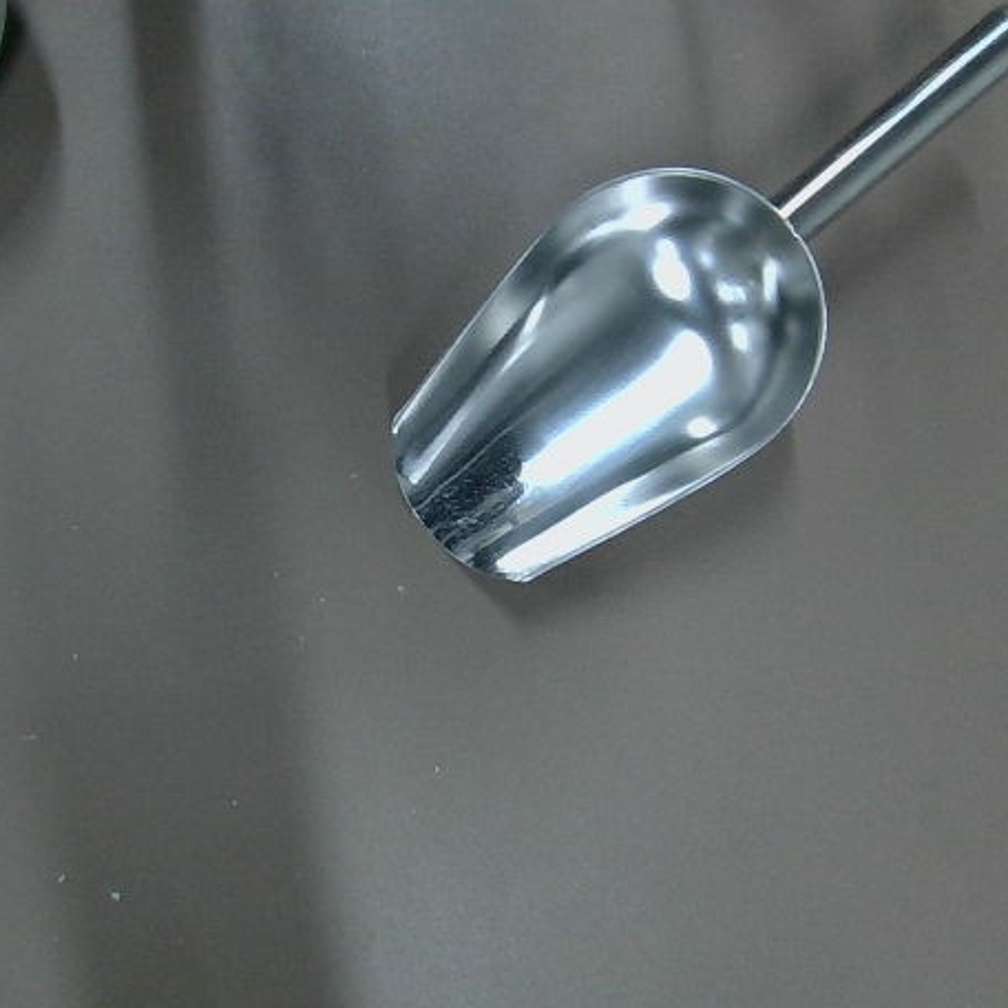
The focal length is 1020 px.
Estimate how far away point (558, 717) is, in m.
0.35
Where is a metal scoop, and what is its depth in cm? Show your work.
Pixel: (648, 343)
Edges: (445, 547), (902, 91)
Span in pixels = sqrt((902 - 445)^2 + (547 - 91)^2) = 646 px
True span: about 20.1 cm
Depth = focal length * true span / span in pixels = 1020 * 20.1 / 646 = 31.7 cm
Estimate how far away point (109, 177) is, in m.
0.36
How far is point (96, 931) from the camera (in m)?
0.35
